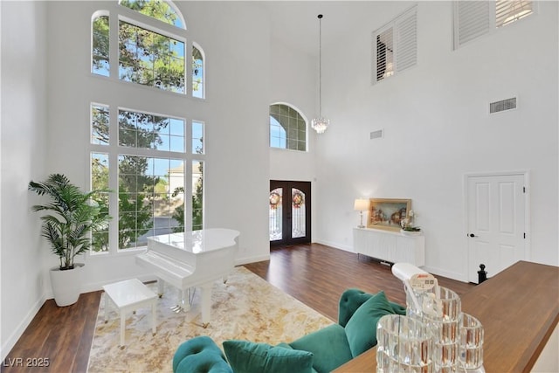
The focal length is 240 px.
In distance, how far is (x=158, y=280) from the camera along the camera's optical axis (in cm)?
378

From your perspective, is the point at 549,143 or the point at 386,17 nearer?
the point at 549,143

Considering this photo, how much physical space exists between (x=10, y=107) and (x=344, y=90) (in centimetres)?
683

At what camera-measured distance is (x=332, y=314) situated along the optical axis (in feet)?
10.9

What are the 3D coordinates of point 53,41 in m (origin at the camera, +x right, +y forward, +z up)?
(-3.53, 3.82, 2.26)

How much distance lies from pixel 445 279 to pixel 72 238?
639cm

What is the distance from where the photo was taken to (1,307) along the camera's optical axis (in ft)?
7.95

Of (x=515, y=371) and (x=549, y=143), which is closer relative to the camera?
(x=515, y=371)

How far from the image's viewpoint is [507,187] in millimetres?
4062

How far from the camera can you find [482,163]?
14.3 feet

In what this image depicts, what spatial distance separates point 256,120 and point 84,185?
11.8 ft

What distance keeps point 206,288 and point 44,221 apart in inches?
111

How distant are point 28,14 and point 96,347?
414 cm

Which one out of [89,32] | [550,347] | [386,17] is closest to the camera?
[550,347]

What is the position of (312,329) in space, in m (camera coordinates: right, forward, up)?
(0.40, 2.95, -1.73)

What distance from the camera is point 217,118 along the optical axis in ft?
17.6

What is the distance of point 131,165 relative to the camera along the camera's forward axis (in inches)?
178

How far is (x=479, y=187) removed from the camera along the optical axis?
4.39 meters

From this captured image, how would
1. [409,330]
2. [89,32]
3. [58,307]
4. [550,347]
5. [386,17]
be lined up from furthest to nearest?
1. [386,17]
2. [89,32]
3. [58,307]
4. [550,347]
5. [409,330]

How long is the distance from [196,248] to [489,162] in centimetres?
500

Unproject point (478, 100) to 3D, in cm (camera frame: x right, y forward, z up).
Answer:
(357, 439, 154)

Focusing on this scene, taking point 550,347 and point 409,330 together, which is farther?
point 550,347

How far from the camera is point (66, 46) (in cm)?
393
